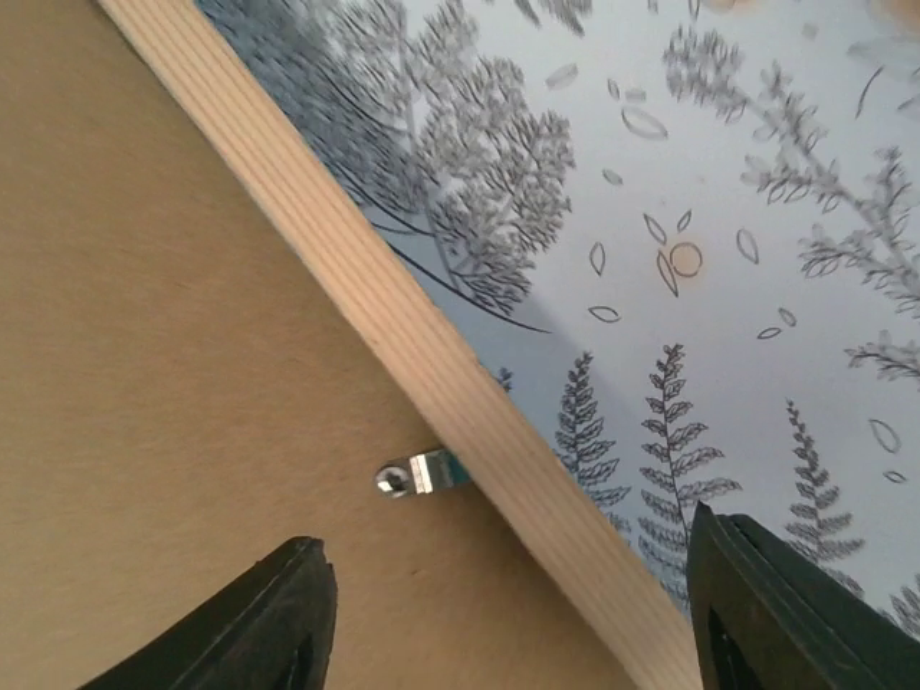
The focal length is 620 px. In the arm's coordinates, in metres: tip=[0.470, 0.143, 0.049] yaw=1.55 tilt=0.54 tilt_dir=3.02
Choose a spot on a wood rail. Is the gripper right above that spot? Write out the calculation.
Wood rail: at (357, 288)
Spot straight below the gripper: (500, 527)
Error right in the picture ≈ -0.027 m
Error up in the picture ≈ 0.047 m
Picture right, in the arm's axes = (cos(yaw), sin(yaw)) = (cos(1.55), sin(1.55)) = (0.021, 1.000)
Picture up, in the arm's axes = (-sin(yaw), cos(yaw)) = (-1.000, 0.021)
Move = error right · picture right + error up · picture up = -0.027 · (0.021, 1.000) + 0.047 · (-1.000, 0.021) = (-0.048, -0.026) m
Goal = tip + move = (0.470, 0.143) + (-0.048, -0.026) = (0.422, 0.117) m
Length of the move = √((-0.048)² + (-0.026)²) = 0.055 m
Lined up (within 0.02 m)? 0.055 ≥ 0.02, so no
